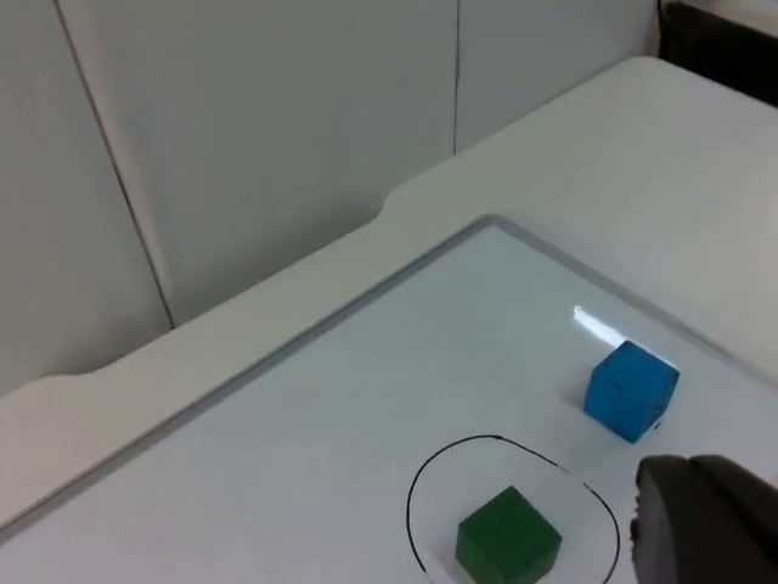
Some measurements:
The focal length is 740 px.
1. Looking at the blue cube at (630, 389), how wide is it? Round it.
6 centimeters.
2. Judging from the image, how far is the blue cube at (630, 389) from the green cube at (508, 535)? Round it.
16 centimeters.
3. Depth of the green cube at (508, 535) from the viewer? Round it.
49 centimeters.
